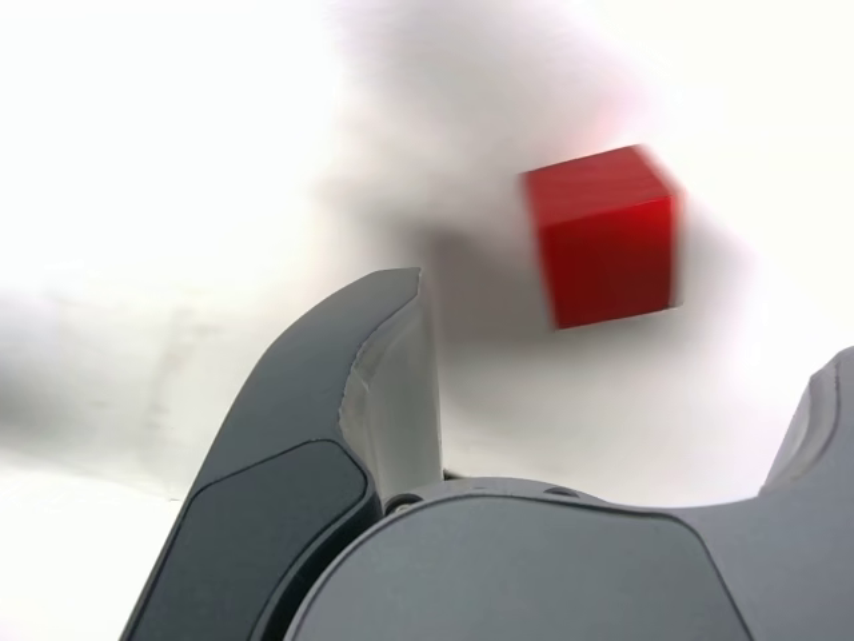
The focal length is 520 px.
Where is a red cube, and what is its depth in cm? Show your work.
Pixel: (603, 210)
Opposite edges: (539, 249), (675, 222)
Apparent size = sqrt((675 - 539)^2 + (249 - 222)^2) = 139 px
Physical size ≈ 3.7 cm
Distance = focal length * physical size / apparent size = 520 * 3.7 / 139 = 13.8 cm
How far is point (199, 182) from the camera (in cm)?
18.8
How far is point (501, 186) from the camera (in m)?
0.18
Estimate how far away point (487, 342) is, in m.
0.23
